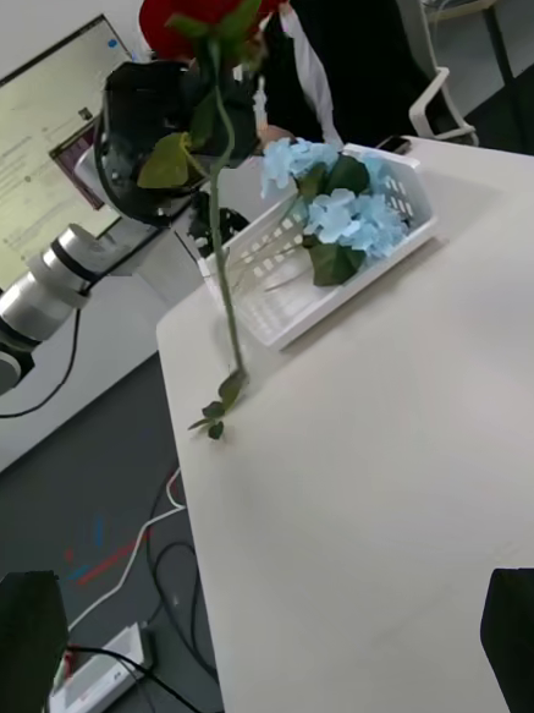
sensor-to-surface at (190, 569) distance - 1.60m
sensor-to-surface at (258, 432) distance - 0.68m
sensor-to-surface at (155, 459) distance - 2.12m
sensor-to-surface at (519, 119) distance - 1.77m
sensor-to-surface at (181, 258) distance - 2.49m
sensor-to-surface at (288, 307) distance - 0.84m
depth at the surface at (147, 659) - 1.40m
